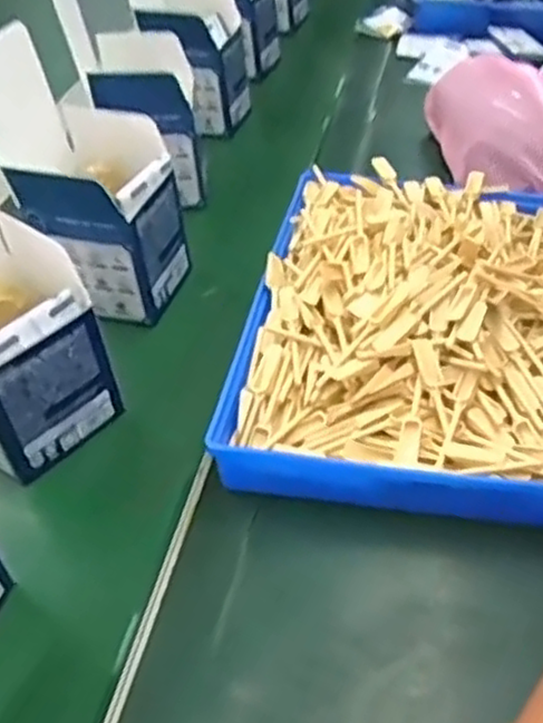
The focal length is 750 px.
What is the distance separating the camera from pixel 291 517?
44.6 cm

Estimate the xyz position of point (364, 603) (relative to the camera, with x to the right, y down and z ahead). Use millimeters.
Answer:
(51, 132, 400)

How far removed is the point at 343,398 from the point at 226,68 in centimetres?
46.0

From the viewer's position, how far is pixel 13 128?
541mm

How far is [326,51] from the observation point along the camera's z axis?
3.970 feet

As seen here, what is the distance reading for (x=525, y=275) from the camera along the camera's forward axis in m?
0.514

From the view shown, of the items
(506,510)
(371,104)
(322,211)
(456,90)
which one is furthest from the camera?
(371,104)

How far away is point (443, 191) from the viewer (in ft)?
2.024

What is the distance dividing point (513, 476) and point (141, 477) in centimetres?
29.1

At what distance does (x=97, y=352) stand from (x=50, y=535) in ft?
0.457

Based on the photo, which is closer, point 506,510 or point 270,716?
point 270,716

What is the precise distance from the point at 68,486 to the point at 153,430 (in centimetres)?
7.5

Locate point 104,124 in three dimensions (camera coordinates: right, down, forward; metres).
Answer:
(-0.114, -0.167, 0.573)

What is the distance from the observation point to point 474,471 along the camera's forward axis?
1.360 ft

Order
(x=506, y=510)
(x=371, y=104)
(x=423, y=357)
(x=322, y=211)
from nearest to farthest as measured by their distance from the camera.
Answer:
(x=506, y=510)
(x=423, y=357)
(x=322, y=211)
(x=371, y=104)

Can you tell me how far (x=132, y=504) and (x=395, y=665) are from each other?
26.4cm

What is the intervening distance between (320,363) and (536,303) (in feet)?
0.505

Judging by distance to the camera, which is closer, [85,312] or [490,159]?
[85,312]

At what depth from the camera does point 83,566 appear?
0.542 metres

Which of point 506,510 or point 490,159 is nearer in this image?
point 506,510

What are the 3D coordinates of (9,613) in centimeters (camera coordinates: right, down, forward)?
(-13.8, 13.7, 42.9)

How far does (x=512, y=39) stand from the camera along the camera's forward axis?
91.5cm

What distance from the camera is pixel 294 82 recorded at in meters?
1.204
